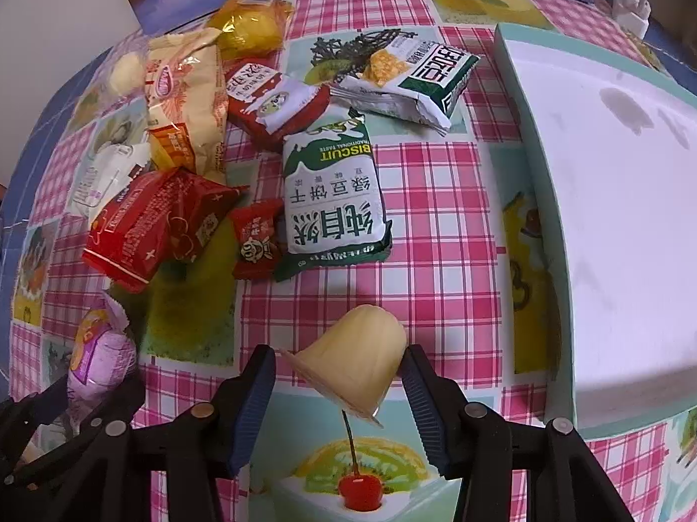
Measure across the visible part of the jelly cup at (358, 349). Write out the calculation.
Actual size ~ 3.9 cm
Edges: (323, 395), (388, 312)
Apparent size = sqrt((388 - 323)**2 + (395 - 312)**2) = 105 px
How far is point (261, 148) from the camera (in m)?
0.169
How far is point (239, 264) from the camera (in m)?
0.140
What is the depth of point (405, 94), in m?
0.126
